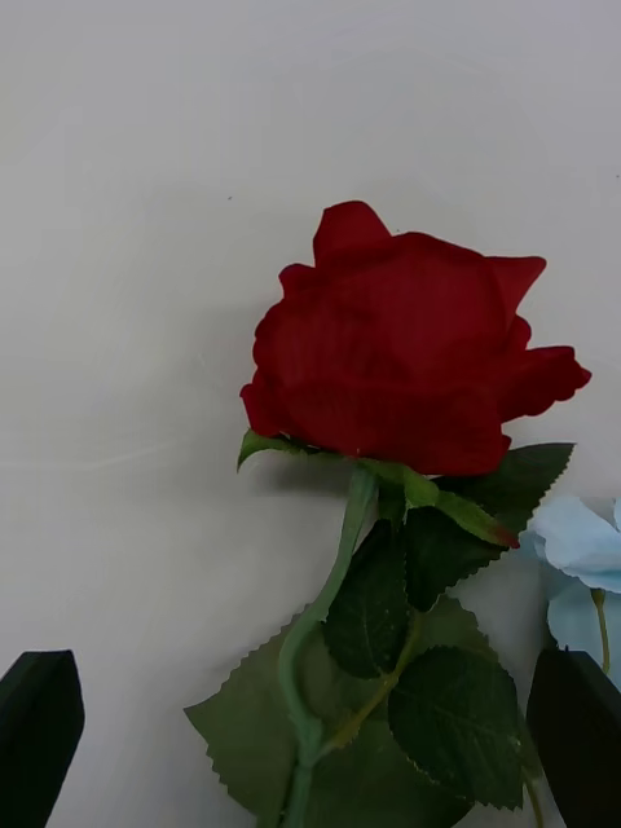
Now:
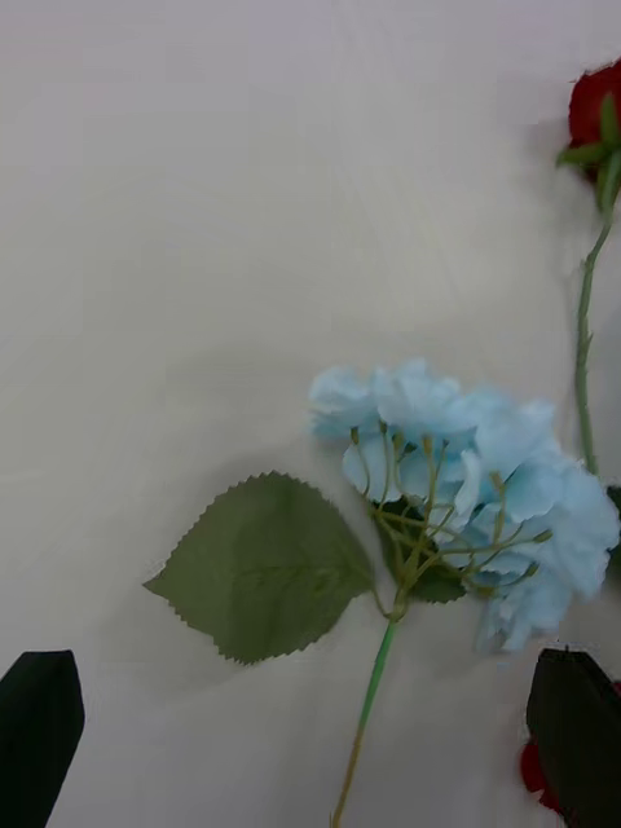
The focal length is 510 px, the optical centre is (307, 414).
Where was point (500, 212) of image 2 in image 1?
out of view
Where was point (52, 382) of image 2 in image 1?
[147, 358]
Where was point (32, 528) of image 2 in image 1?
[74, 560]
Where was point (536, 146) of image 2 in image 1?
out of view
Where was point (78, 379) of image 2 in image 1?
[182, 362]
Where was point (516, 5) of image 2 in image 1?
out of view
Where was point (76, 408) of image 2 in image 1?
[171, 403]
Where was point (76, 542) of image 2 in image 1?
[126, 595]
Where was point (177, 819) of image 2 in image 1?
out of view
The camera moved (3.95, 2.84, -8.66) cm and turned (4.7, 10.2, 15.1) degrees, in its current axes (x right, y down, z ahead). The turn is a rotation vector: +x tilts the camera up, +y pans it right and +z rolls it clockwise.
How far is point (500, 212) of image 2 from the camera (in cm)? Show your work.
Match in image 1: out of view, so can't triangulate
Depth ~ 34.2 cm
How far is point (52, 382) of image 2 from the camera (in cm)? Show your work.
Match in image 1: (147, 358)
Lens distortion: small
Without the rotation = (147, 358) rotated by (-4.7, -10.2, -15.1) degrees = (37, 456)
Disparity in y = 456 - 382 = 74 px
Pixels from centre = 456 - 414 = 42 px
Depth = (focal length * move down - pixels from centre * move ahead) / disparity = (510 * 2.84 - 42 * (-8.66)) / 74 = (1448.4 - (-363.72)) / 74 = 1812.12 / 74 = 24.5 cm
